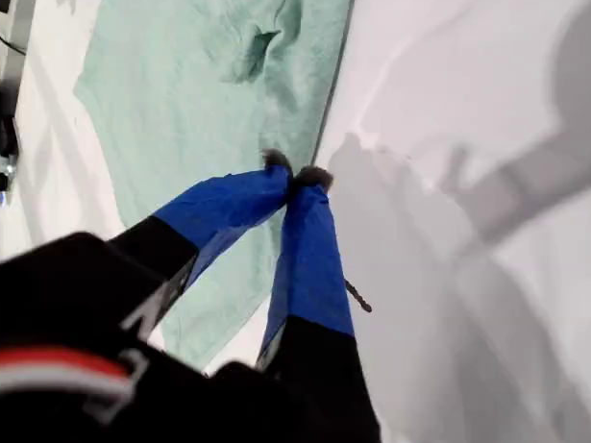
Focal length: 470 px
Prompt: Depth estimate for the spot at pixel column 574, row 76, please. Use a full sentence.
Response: The spot at pixel column 574, row 76 is at a depth of 152 millimeters.

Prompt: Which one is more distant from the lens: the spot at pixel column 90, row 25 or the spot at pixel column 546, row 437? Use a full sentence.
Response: Of the spot at pixel column 90, row 25 and the spot at pixel column 546, row 437, the camera is farther from the spot at pixel column 90, row 25.

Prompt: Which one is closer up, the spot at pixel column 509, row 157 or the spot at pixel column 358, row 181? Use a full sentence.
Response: Depth-wise, of the spot at pixel column 509, row 157 and the spot at pixel column 358, row 181, the nearer is the spot at pixel column 509, row 157.

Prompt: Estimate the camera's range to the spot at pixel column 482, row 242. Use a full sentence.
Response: Seen from the camera, the spot at pixel column 482, row 242 lies at a depth of 173 millimeters.

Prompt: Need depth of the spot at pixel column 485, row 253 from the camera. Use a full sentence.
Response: The spot at pixel column 485, row 253 has a depth from the camera of 172 millimeters.

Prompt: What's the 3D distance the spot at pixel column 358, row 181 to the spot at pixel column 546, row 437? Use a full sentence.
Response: Measured in 3D, the distance from the spot at pixel column 358, row 181 to the spot at pixel column 546, row 437 is 118 millimeters.

